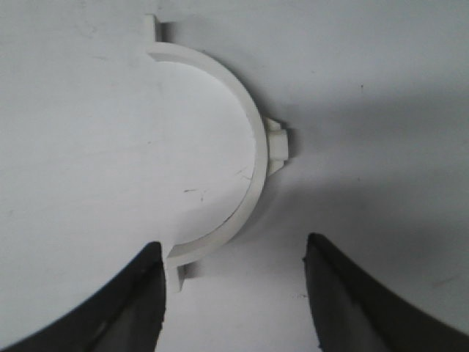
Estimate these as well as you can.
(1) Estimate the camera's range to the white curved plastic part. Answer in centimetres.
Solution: around 22 cm
